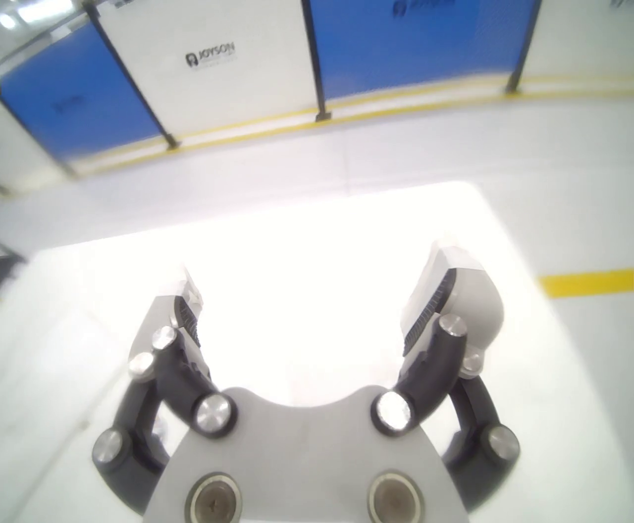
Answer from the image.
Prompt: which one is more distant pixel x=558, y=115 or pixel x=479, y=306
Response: pixel x=558, y=115

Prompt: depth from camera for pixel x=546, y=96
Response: around 1.58 m

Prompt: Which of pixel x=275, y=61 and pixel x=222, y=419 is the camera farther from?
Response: pixel x=275, y=61

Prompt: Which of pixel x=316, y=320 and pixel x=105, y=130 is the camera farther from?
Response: pixel x=105, y=130

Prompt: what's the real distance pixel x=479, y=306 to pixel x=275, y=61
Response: around 2.18 m

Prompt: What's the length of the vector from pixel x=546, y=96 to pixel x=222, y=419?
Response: around 2.63 m

